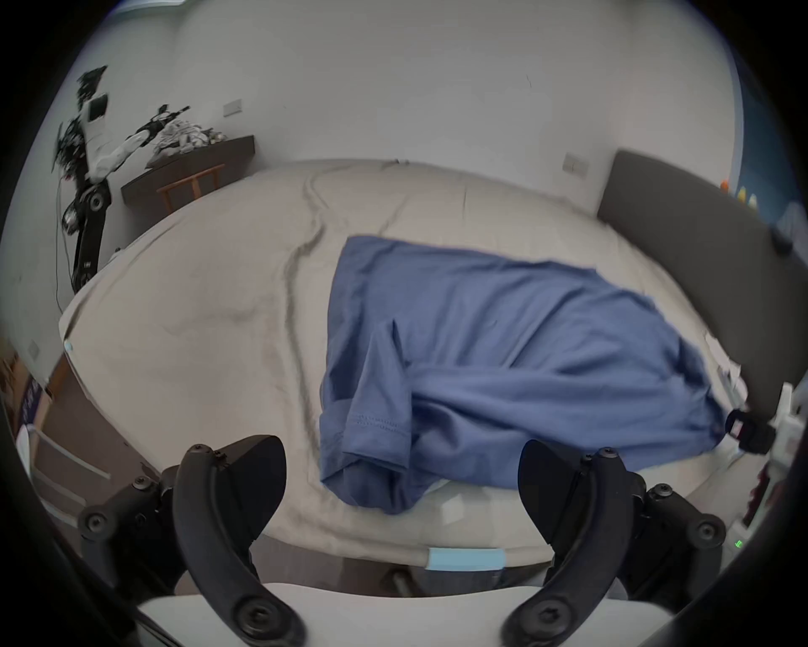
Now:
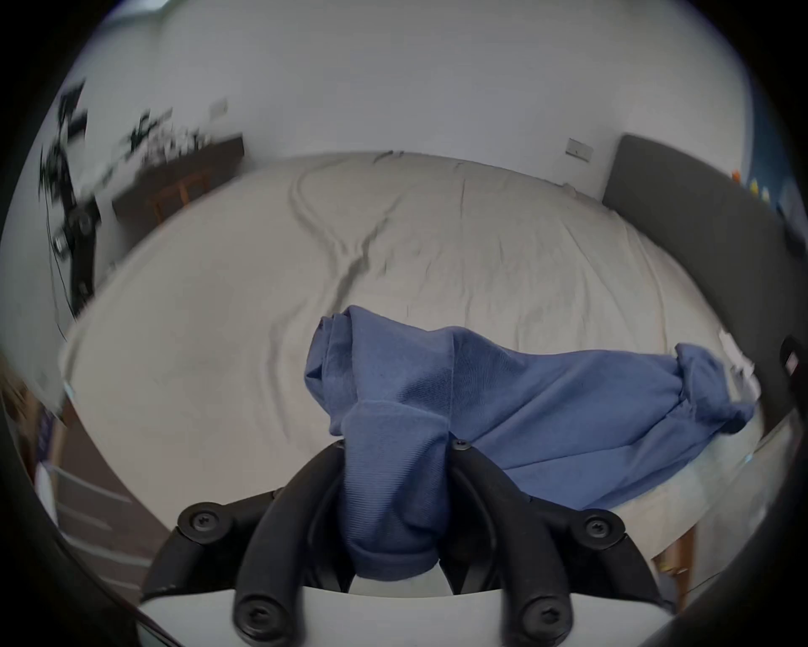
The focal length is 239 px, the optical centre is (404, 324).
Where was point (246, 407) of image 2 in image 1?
[263, 355]
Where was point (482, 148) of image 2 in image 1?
[484, 162]
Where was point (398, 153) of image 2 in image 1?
[403, 162]
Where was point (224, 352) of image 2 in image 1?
[243, 311]
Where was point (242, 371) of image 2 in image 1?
[261, 326]
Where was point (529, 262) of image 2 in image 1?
[525, 257]
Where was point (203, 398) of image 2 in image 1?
[218, 349]
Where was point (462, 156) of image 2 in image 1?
[464, 168]
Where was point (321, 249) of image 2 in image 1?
[336, 234]
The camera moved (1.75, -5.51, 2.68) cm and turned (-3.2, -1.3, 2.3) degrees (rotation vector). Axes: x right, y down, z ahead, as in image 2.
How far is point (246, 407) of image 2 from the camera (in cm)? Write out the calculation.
Same point in image 1: (263, 355)
Lens distortion: too large to triangulate
Depth by eye ~ 18.9 cm
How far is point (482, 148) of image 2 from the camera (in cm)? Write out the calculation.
Same point in image 1: (484, 162)
Lens distortion: too large to triangulate
Depth by eye ~ 100.1 cm
